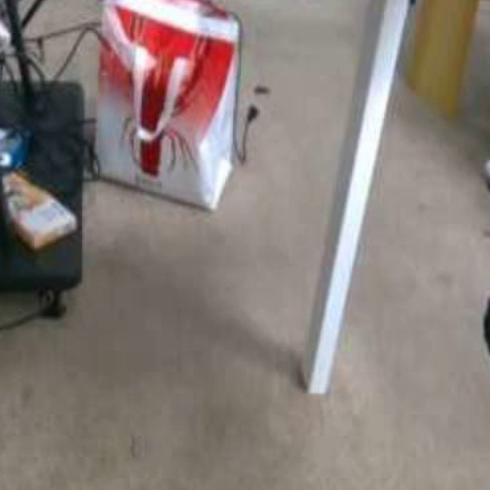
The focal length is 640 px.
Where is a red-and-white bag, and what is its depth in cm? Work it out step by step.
Pixel: (168, 49)
Opposite edges: (99, 94), (234, 101)
Apparent size = sqrt((234 - 99)^2 + (101 - 94)^2) = 135 px
Physical size ≈ 29.0 cm
Depth = focal length * physical size / apparent size = 640 * 29.0 / 135 = 137.5 cm
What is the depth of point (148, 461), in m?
0.92
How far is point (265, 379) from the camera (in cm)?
104.8
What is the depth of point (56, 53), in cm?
201.6
